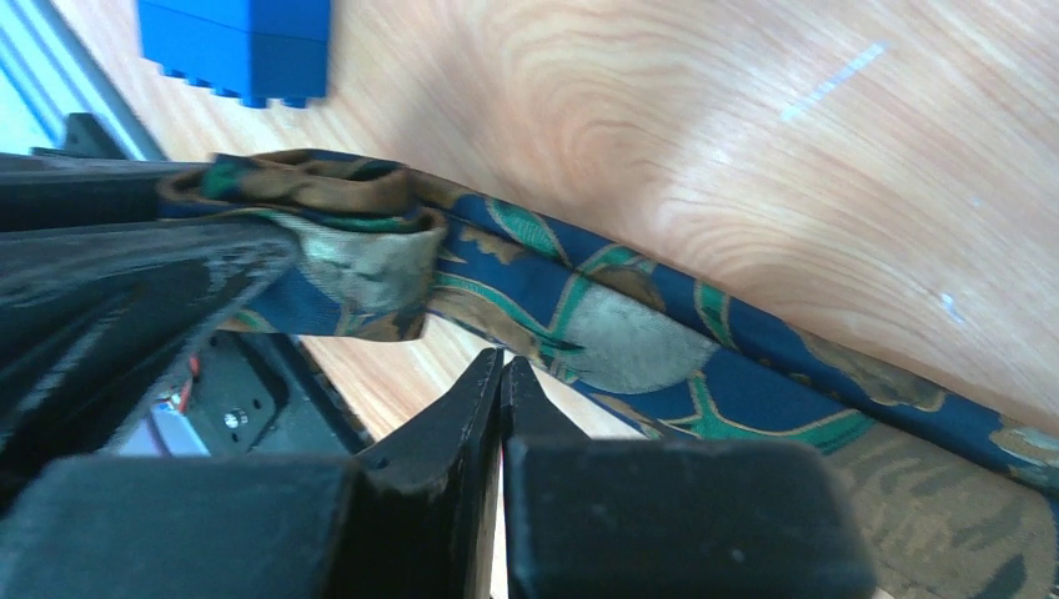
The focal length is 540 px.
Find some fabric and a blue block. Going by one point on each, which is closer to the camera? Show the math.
Fabric: at (703, 371), depth ≈ 13.7 cm
Blue block: at (255, 68), depth ≈ 16.9 cm
Depths: 13.7 < 16.9
Closer: fabric
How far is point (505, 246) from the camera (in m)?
0.158
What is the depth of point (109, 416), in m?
0.118
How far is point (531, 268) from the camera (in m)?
0.154
